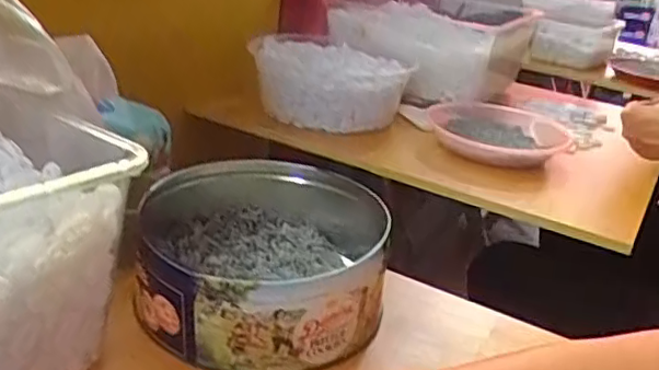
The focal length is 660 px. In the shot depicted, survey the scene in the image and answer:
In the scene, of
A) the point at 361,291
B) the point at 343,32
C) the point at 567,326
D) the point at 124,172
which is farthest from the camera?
the point at 343,32

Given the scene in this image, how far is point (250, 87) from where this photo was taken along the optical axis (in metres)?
0.903

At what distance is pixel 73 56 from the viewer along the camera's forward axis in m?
0.616

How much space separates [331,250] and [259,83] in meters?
0.388

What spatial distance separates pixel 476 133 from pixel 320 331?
2.055 ft

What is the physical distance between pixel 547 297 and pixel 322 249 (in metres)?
0.530

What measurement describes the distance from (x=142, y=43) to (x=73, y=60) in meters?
0.321

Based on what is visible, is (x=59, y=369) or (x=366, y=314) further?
(x=366, y=314)

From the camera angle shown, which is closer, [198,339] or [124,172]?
[124,172]

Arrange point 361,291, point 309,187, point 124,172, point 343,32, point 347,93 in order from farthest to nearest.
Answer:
1. point 343,32
2. point 347,93
3. point 309,187
4. point 361,291
5. point 124,172

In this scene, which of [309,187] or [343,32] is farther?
[343,32]

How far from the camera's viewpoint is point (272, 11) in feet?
3.453

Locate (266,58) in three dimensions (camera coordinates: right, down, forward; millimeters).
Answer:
(-87, -175, 905)

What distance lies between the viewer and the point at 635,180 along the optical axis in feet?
2.899

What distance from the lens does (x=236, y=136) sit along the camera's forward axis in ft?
2.979

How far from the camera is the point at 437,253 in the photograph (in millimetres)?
1164

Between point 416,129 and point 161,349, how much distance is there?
23.38 inches

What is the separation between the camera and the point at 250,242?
550 mm

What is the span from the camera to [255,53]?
0.915 m

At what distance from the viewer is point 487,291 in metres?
0.988

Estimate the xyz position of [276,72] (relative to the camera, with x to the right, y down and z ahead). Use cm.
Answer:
(-7.1, -15.0, 87.9)

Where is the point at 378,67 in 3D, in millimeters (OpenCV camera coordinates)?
(71, -171, 955)

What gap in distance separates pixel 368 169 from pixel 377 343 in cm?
36.4
